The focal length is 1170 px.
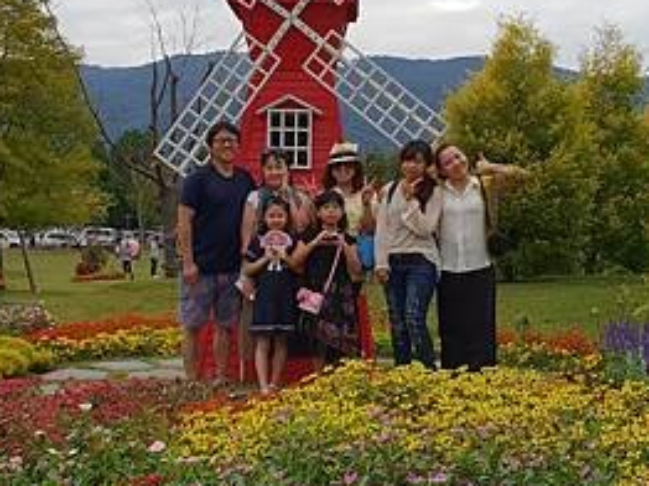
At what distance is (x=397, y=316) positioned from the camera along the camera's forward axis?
298 inches

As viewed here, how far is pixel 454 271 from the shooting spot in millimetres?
7308

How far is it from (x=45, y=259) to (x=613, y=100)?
28.4 m

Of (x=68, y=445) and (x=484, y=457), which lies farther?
(x=68, y=445)

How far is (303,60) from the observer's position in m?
10.3

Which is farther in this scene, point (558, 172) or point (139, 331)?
point (558, 172)

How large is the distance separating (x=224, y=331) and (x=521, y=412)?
115 inches

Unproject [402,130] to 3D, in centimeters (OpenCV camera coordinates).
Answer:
(79, -114, 1177)

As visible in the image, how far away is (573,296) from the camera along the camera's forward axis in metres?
17.8

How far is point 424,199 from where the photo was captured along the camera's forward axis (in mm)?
7218

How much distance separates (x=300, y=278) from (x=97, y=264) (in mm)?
26567

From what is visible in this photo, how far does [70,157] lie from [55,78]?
1.88 metres

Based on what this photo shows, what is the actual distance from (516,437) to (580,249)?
727 inches

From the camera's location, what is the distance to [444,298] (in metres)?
7.40

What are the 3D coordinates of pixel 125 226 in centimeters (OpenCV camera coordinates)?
(-1237, -101, 7224)

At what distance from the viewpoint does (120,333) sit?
11451mm

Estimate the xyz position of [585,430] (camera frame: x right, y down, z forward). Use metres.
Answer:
(1.22, 0.87, 5.47)

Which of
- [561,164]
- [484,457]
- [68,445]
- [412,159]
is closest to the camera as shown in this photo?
[484,457]

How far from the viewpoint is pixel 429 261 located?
7266 mm

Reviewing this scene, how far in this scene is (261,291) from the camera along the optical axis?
7.47 meters

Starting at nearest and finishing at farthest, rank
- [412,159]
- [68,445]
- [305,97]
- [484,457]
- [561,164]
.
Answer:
[484,457] < [68,445] < [412,159] < [305,97] < [561,164]

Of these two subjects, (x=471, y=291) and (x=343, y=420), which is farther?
(x=471, y=291)

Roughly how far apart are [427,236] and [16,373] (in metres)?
4.37
